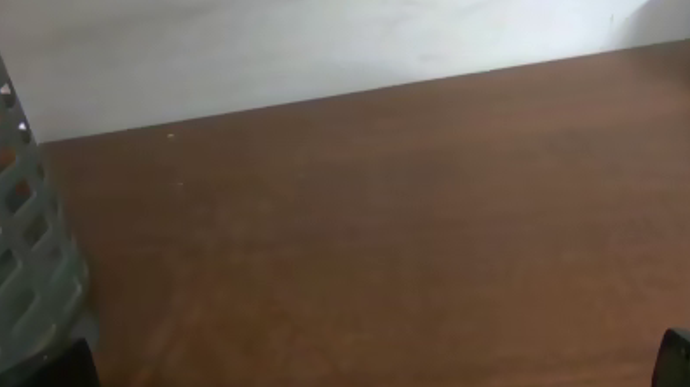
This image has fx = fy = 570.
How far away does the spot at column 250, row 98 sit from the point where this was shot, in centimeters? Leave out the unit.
65.4
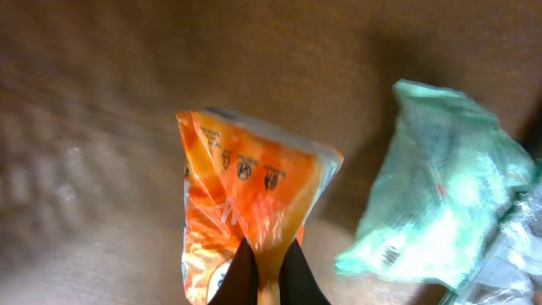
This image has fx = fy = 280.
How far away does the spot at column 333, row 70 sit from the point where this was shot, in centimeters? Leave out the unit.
16.0
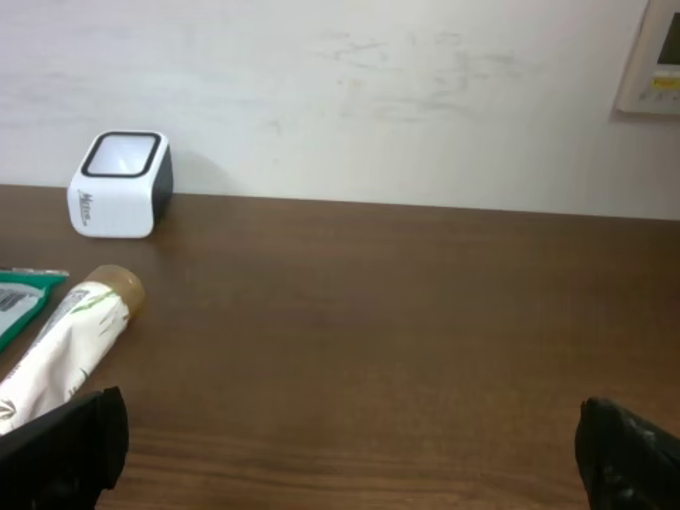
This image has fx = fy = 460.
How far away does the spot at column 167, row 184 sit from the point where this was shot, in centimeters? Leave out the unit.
58.0
